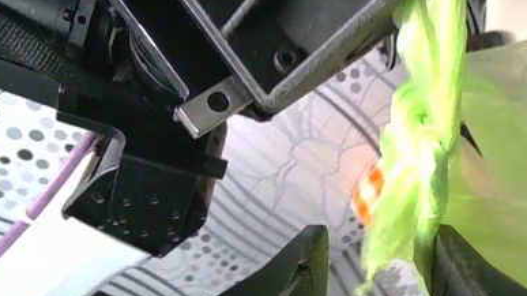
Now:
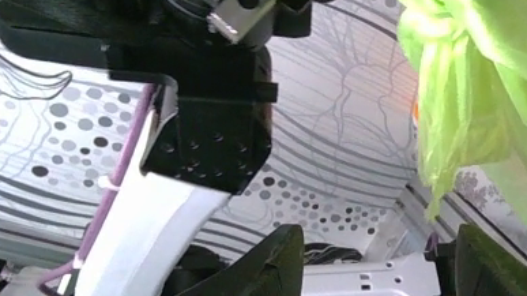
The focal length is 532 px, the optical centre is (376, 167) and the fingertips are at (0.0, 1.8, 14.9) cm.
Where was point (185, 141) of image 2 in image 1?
[119, 196]
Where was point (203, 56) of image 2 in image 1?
[160, 118]
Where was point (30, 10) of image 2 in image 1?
out of view
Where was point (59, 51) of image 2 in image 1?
[10, 81]
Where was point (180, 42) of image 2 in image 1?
[140, 100]
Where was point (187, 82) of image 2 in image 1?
[136, 140]
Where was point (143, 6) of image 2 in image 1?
[112, 60]
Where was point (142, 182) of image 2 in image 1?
[60, 223]
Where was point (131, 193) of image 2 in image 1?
[45, 230]
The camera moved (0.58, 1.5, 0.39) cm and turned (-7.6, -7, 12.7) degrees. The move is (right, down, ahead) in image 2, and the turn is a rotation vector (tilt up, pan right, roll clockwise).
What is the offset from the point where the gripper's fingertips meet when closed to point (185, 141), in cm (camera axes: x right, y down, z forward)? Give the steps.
In image 1: (119, 196)
Lens distortion: small
Without the rotation = (119, 196) rotated by (7.6, 7, -12.7) degrees = (200, 172)
Disparity in y = 172 - 141 = 31 px
Pixels from centre = 172 - 167 = 5 px
Depth = (focal length × move down - pixels from centre × move ahead) / disparity = (532 × 1.5 - 5 × 0.39) / 31 = (798 - 1.95) / 31 = 796.05 / 31 = 25.7 cm
Right of the camera = (x - centre x) × depth / focal length = (185 - 376) × 25.7 / 532 = -9.2 cm
Down from the camera = (y - centre y) × depth / focal length = (141 - 167) × 25.7 / 532 = -1.3 cm
From the fingertips = (right, down, depth) - fingertips = (-9.2, -1.3, 25.7) - (0.0, 1.8, 14.9) = (-9.2, -3.1, 10.8) cm
If I closed now, would that point be between the fingertips? no
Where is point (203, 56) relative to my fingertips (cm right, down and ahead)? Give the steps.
In image 1: (160, 118)
Lens distortion: small
Without the rotation = (160, 118) rotated by (7.6, 7, -12.7) degrees = (217, 90)
Disparity in y = 90 - 56 = 34 px
Pixels from centre = 90 - 167 = -77 px
Depth = (focal length × move down - pixels from centre × move ahead) / disparity = (532 × 1.5 - (-77) × 0.39) / 34 = (798 - (-30.03)) / 34 = 828.03 / 34 = 24.4 cm
Right of the camera = (x - centre x) × depth / focal length = (203 - 376) × 24.4 / 532 = -7.9 cm
Down from the camera = (y - centre y) × depth / focal length = (56 - 167) × 24.4 / 532 = -5.1 cm
From the fingertips = (right, down, depth) - fingertips = (-7.9, -5.1, 24.4) - (0.0, 1.8, 14.9) = (-7.9, -6.9, 9.5) cm
If I closed now, would that point be between the fingertips? no
